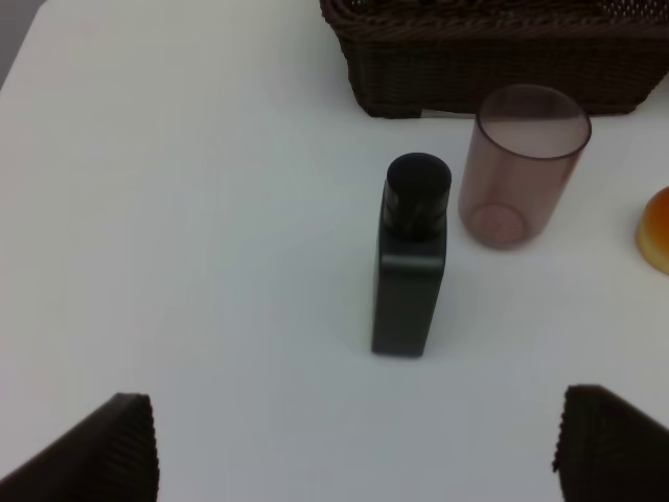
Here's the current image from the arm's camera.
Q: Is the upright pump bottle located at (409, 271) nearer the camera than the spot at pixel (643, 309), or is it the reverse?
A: upright pump bottle located at (409, 271)
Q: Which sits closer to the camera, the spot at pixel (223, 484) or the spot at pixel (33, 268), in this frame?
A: spot at pixel (223, 484)
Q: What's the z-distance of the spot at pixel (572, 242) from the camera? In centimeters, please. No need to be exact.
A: 44
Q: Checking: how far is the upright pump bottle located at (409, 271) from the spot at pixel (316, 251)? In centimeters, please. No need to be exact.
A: 13
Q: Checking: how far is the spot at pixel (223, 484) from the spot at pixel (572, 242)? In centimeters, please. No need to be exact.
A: 28
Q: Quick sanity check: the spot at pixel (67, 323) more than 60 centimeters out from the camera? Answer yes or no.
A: no
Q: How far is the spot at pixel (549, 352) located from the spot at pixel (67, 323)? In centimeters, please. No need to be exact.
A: 30
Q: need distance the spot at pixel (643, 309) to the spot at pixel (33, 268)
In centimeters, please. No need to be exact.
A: 39
